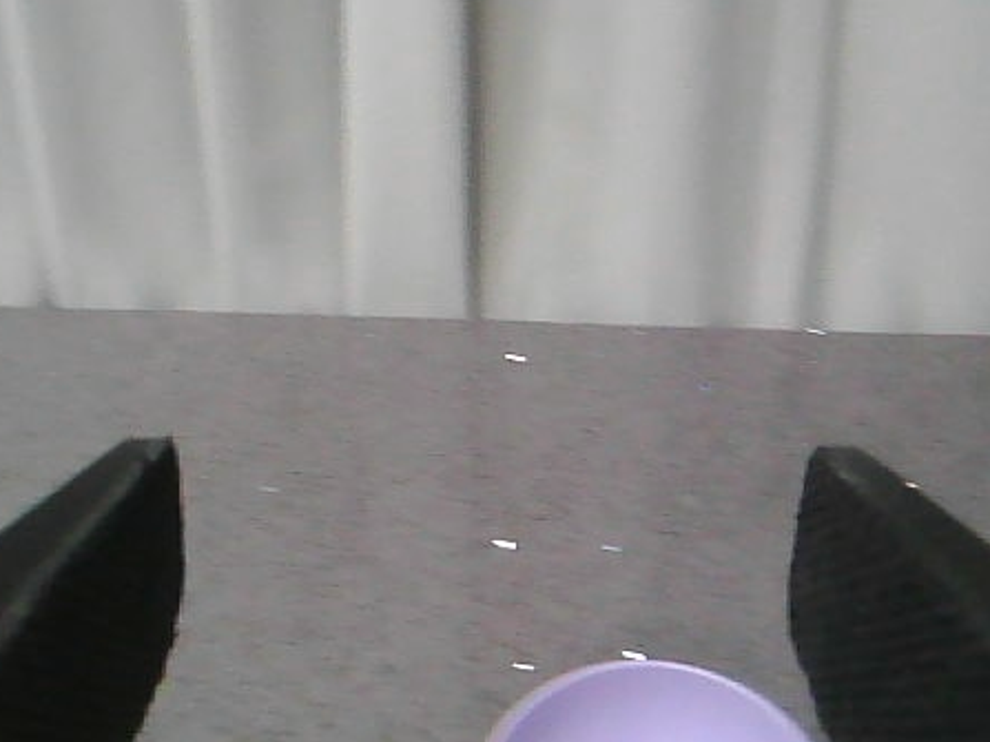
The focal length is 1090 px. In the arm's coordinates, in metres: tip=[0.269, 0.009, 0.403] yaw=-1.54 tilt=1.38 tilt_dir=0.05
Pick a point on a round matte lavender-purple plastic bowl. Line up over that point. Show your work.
Round matte lavender-purple plastic bowl: at (623, 736)
Spot straight below the gripper: below the picture
Offset right in the picture: about 0.032 m
Offset up in the picture: about 0.194 m
Picture right, in the arm's axes = (cos(yaw), sin(yaw)) = (cos(-1.54), sin(-1.54)) = (0.031, -1.000)
Picture up, in the arm's axes = (-sin(yaw), cos(yaw)) = (1.000, 0.031)
Move = offset right * picture right + offset up * picture up = 0.032 * (0.031, -1.000) + 0.194 * (1.000, 0.031) = (0.195, -0.026) m
Target = tip + move = (0.269, 0.009) + (0.195, -0.026) = (0.464, -0.017) m
Length of the move = sqrt(0.195^2 + (-0.026)^2) = 0.197 m
Lined up before moving (within 0.02 m)? 0.197 >= 0.02, so no
